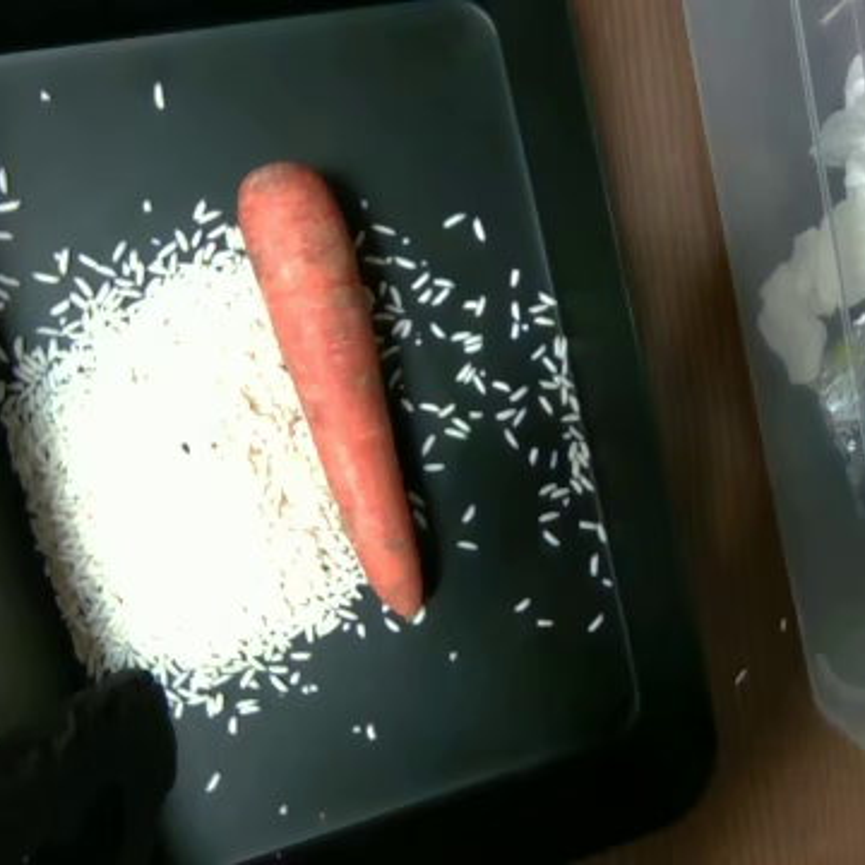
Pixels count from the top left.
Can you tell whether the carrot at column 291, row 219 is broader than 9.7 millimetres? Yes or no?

Yes.

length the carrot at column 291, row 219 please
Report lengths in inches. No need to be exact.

5 inches.

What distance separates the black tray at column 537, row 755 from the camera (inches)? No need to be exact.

10 inches.

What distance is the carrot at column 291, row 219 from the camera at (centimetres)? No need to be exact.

22 centimetres.

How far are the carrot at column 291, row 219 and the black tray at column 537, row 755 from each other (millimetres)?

190 millimetres.

